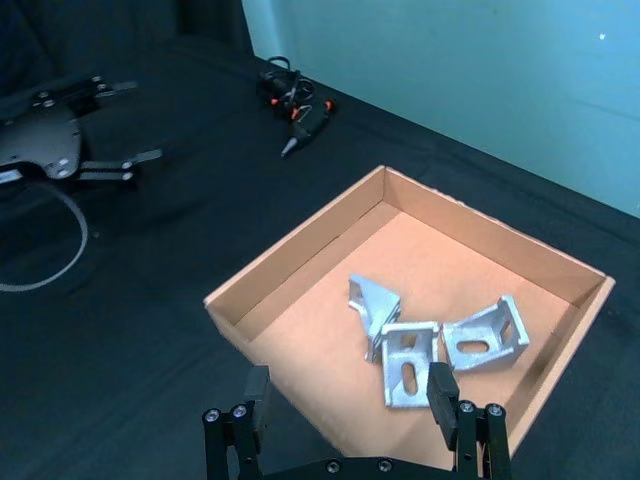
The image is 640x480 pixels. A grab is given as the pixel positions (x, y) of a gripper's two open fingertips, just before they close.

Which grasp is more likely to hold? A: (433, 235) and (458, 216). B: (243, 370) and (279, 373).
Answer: A

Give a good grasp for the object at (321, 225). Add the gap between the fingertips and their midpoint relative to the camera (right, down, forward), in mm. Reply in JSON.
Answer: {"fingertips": [[243, 380], [278, 363]], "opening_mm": 25, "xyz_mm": [-39, 89, 266]}

